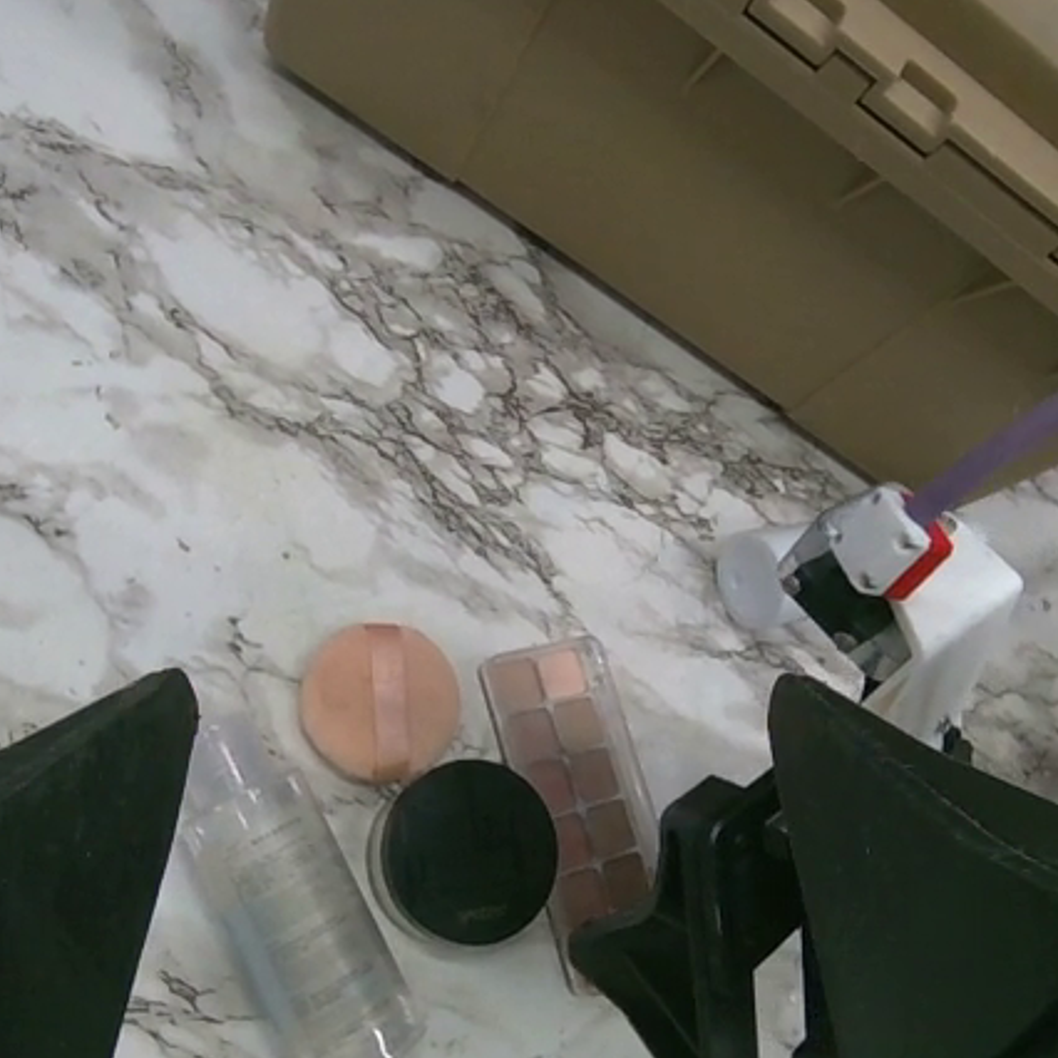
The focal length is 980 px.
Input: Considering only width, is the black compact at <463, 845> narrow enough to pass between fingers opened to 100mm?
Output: Yes.
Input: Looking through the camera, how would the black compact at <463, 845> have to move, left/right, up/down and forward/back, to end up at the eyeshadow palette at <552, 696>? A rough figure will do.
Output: 32mm right, then 43mm up, then 61mm forward.
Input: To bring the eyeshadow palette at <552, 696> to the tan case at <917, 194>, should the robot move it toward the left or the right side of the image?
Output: Right.
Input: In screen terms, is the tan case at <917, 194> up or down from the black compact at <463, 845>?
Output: Up.
